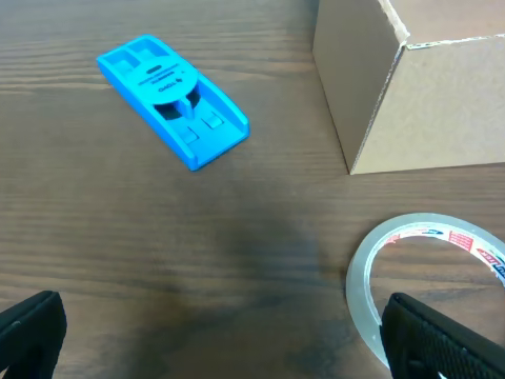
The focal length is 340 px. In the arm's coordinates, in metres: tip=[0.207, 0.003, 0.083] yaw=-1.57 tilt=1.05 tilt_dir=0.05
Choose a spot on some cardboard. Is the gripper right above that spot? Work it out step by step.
Cardboard: at (441, 101)
Where the gripper would land: (231, 359)
Offset right in the picture ~ 0.111 m
Offset up in the picture ~ 0.111 m
Picture right, in the arm's axes = (cos(yaw), sin(yaw)) = (cos(-1.57), sin(-1.57)) = (0.001, -1.000)
Picture up, in the arm's axes = (-sin(yaw), cos(yaw)) = (1.000, 0.001)
Move = offset right * picture right + offset up * picture up = 0.111 * (0.001, -1.000) + 0.111 * (1.000, 0.001) = (0.111, -0.111) m
Goal = tip + move = (0.207, 0.003) + (0.111, -0.111) = (0.318, -0.108) m
Length of the move = sqrt(0.111**2 + (-0.111)**2) = 0.157 m
Lined up (within 0.02 m)? 0.157 >= 0.02, so no
